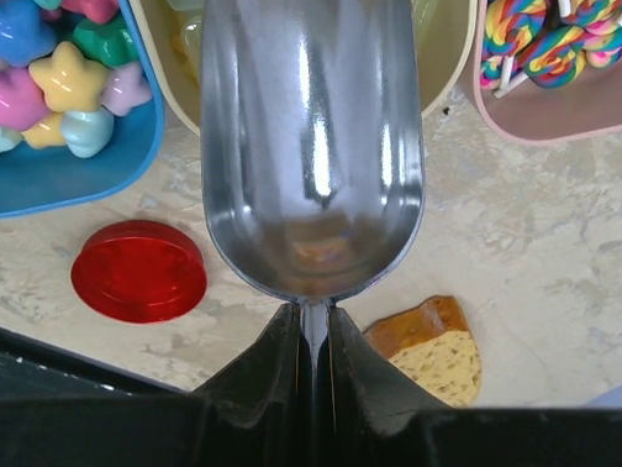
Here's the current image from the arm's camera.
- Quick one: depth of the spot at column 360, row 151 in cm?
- 12.8 centimeters
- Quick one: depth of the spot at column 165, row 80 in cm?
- 15.1 centimeters
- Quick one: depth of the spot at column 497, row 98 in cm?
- 20.8 centimeters
